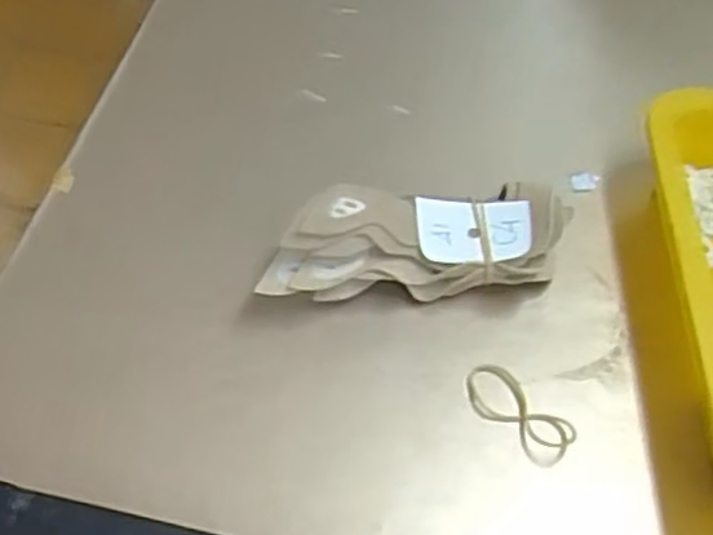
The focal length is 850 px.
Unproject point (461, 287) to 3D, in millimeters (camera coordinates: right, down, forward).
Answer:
(49, 9, 396)

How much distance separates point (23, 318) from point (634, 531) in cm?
28.3

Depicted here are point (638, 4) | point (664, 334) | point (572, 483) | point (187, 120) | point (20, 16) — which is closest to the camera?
point (572, 483)

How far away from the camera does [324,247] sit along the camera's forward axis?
0.376 m

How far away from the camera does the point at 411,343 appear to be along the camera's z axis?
38.7 cm

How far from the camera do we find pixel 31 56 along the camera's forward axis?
5.166 feet

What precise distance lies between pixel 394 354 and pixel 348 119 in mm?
165

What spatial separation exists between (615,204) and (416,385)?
16.1cm

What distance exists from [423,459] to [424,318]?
2.82 inches

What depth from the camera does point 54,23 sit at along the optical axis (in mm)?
1602

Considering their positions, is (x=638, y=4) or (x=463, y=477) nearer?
(x=463, y=477)

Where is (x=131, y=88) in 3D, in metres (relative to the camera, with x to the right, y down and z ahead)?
(-0.131, -0.104, 0.489)

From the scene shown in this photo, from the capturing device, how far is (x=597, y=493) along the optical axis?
1.133ft

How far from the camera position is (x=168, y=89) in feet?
1.614

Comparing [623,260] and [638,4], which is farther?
[638,4]

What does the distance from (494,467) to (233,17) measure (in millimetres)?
326

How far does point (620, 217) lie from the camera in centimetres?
44.9

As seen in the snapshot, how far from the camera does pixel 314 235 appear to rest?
371mm

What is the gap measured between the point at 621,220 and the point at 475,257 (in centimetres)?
10.1

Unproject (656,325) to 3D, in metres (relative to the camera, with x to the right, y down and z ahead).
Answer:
(0.140, 0.027, 0.401)

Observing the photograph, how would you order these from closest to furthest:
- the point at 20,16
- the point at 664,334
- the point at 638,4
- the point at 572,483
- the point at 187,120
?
the point at 572,483 → the point at 664,334 → the point at 187,120 → the point at 638,4 → the point at 20,16

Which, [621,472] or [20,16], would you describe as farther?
[20,16]

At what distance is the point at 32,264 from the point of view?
1.349 ft
